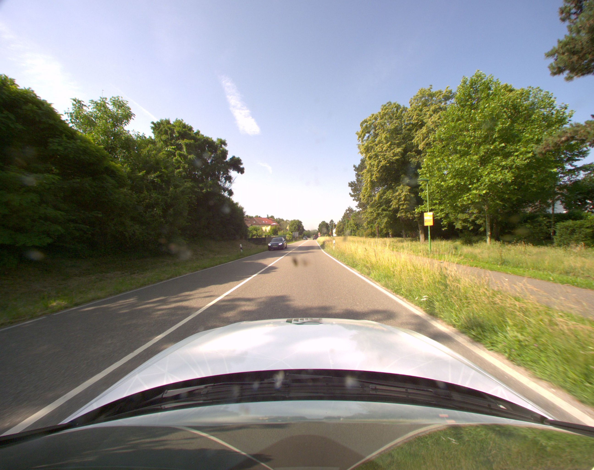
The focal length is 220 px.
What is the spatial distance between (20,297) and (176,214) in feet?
29.3

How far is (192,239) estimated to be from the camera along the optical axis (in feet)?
69.6

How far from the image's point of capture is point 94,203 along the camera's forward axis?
503 inches

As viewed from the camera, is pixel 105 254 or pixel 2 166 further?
pixel 105 254

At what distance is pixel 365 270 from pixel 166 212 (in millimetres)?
13142

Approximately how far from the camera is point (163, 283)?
8314 millimetres

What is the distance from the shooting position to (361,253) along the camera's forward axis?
981cm

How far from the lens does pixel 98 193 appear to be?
389 inches

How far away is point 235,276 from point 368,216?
77.2 ft

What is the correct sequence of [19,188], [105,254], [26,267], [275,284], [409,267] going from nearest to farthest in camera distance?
[409,267], [275,284], [19,188], [26,267], [105,254]

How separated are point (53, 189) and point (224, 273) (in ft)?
22.3

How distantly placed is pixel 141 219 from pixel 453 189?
2181 cm

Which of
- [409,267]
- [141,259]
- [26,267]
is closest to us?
[409,267]

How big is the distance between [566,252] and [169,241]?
70.2 ft

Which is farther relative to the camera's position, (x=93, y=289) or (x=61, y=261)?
(x=61, y=261)

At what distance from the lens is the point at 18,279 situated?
7565mm

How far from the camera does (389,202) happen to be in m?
29.2

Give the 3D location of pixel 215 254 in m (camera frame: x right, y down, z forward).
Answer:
(-7.88, 1.86, 20.42)

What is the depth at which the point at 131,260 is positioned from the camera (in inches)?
494

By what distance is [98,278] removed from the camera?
954 centimetres

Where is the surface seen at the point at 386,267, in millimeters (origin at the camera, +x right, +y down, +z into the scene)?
(2815, 1097, 7375)

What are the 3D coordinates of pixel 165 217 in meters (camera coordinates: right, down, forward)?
(-8.88, -1.03, 14.57)

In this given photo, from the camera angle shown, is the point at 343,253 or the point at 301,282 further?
the point at 343,253
